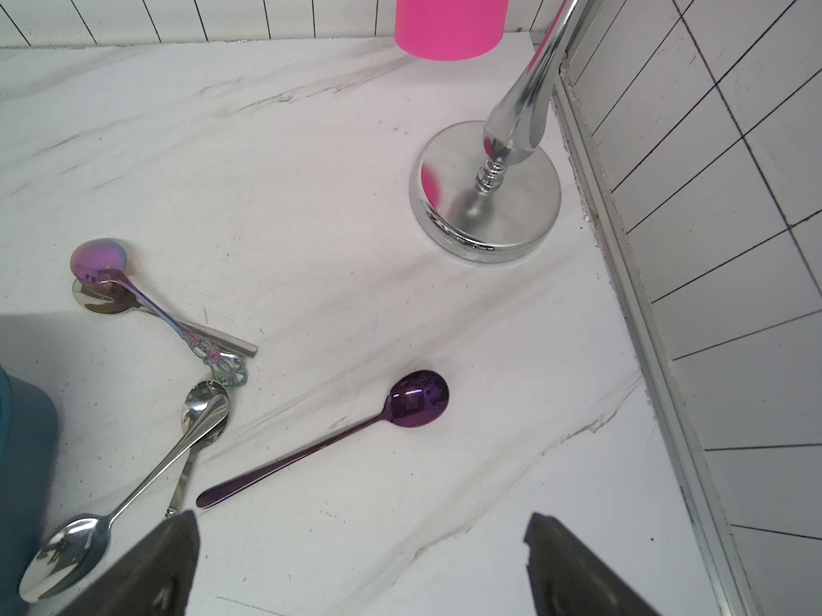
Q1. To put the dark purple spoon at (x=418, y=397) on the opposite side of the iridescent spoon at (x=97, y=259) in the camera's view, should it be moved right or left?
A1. left

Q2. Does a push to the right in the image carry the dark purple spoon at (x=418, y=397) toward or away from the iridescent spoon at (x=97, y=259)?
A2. away from

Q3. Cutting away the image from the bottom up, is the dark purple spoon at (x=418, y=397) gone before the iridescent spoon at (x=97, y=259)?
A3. yes

